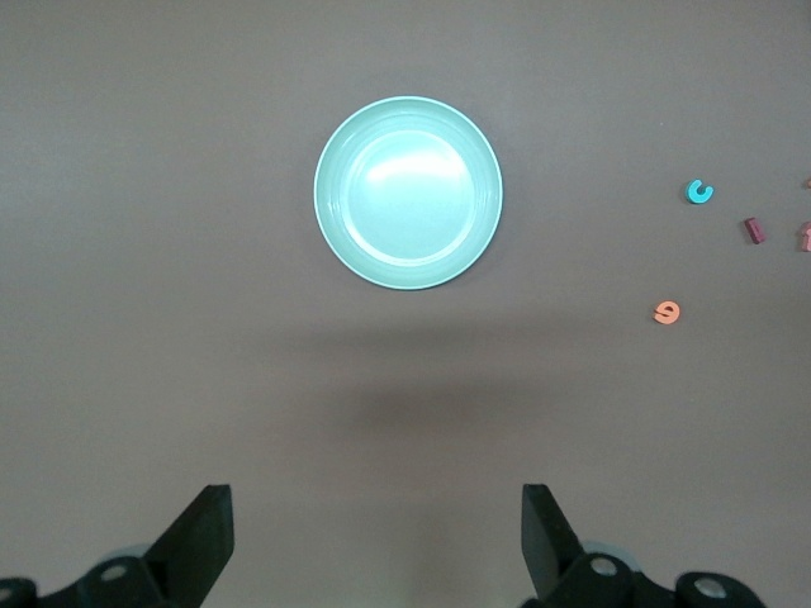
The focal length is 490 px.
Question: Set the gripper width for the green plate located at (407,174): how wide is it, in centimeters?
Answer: Close to 19.7 cm.

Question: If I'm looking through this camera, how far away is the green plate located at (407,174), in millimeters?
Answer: Close to 528 mm.

